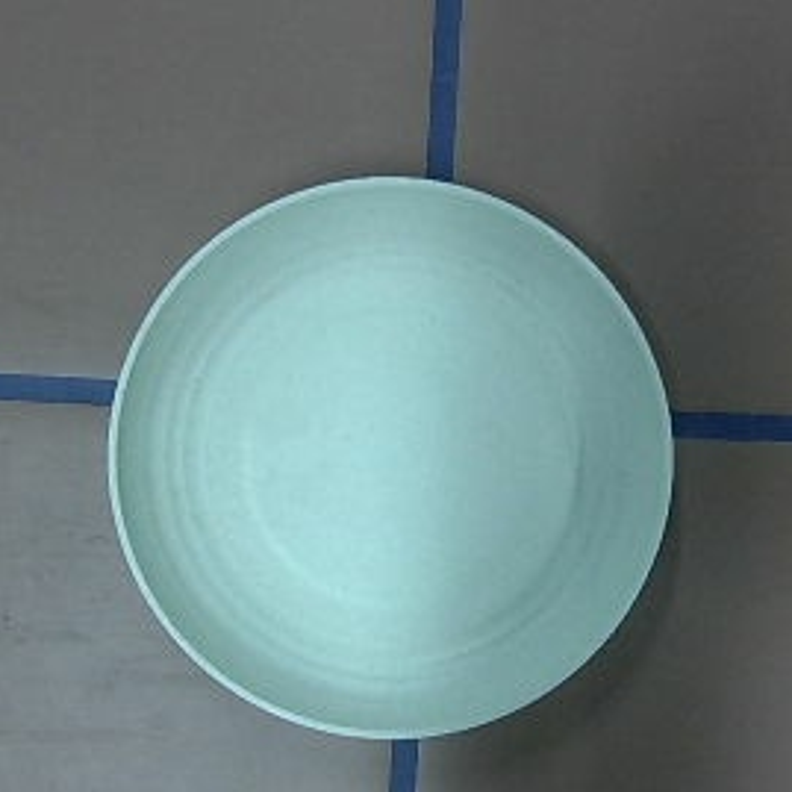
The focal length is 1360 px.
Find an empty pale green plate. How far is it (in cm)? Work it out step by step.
Position in the image: (387, 493)
Endpoints: (190, 259), (588, 657)
Apparent size = sqrt((588 - 190)^2 + (657 - 259)^2) = 563 px
Real size ≈ 20.1 cm
Distance = focal length * real size / apparent size = 1360 * 20.1 / 563 = 48.6 cm
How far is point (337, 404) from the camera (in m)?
0.51
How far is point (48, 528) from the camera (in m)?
0.51
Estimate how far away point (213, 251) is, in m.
0.48
